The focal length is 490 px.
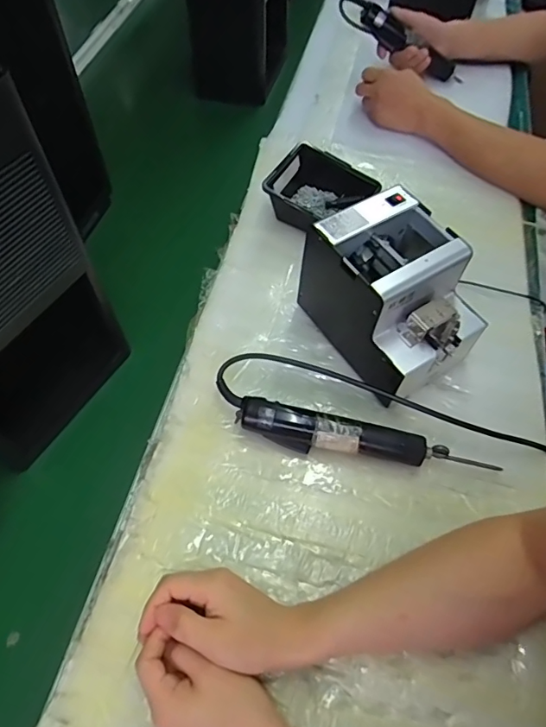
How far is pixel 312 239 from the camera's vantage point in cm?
53.4

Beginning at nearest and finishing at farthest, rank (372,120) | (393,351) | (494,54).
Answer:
(393,351), (372,120), (494,54)

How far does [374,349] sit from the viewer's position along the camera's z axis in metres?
0.528

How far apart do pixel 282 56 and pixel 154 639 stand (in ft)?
3.258

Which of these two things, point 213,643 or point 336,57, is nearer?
point 213,643

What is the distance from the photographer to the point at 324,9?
1.133 meters

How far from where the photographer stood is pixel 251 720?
0.362 m

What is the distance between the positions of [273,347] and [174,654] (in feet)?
1.131

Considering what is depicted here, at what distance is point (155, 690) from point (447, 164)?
799 millimetres

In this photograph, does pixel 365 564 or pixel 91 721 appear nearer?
pixel 91 721

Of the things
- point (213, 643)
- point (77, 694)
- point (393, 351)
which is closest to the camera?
point (213, 643)

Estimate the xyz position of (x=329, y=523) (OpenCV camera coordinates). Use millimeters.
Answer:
(58, 163, 501)

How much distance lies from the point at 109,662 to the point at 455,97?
40.49 inches

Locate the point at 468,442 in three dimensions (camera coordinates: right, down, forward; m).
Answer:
(0.215, 0.087, 0.541)

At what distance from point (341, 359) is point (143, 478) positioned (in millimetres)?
264

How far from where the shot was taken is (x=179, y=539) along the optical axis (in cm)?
48.9

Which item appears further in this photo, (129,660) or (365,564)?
(365,564)

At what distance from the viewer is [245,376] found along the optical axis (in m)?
0.592

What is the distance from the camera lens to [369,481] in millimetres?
526

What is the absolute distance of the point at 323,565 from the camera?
0.482 metres

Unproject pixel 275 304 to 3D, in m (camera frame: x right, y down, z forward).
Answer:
(0.003, -0.078, 0.652)

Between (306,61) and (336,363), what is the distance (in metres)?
0.780

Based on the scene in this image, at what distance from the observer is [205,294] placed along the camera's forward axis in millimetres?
652
